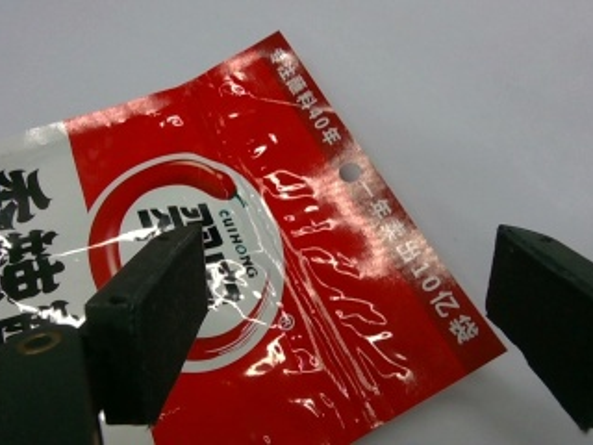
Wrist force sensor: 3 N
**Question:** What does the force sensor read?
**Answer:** 3 N

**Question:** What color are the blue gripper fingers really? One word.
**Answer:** Black

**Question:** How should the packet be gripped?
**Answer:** Gently, without puncturing it

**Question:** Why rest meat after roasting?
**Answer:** Resting lets the juices settle back into the meat so it stays moist.

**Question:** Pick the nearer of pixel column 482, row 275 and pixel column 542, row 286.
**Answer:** Pixel column 542, row 286 sits closer.

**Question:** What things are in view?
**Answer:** Printed packet, gripper fingers, pale surface

